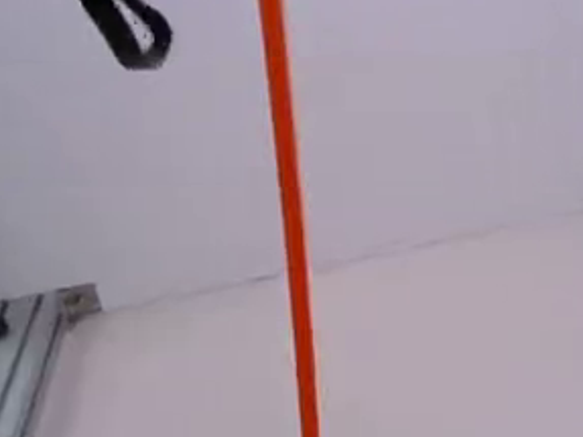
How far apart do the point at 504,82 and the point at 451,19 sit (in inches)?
3.64

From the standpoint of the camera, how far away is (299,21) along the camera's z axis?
0.82 meters

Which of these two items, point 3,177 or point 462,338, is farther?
point 3,177

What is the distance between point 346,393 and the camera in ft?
2.29

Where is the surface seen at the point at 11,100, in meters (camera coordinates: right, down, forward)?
(-0.281, -0.118, 0.815)

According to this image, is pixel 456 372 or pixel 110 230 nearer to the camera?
pixel 456 372

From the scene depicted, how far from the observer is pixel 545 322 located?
2.449 ft

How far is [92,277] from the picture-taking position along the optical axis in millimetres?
894

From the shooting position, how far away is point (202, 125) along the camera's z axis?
0.84 meters

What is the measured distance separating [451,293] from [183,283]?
0.988 feet

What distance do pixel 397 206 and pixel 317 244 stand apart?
0.10 metres

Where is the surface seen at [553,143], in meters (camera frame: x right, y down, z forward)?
(0.296, -0.085, 0.898)

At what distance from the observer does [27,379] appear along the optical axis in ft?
2.44

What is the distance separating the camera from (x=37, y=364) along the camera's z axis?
0.77m

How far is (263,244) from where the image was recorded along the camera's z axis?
900 millimetres

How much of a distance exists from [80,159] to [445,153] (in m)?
0.39

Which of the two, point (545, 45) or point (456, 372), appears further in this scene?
point (545, 45)
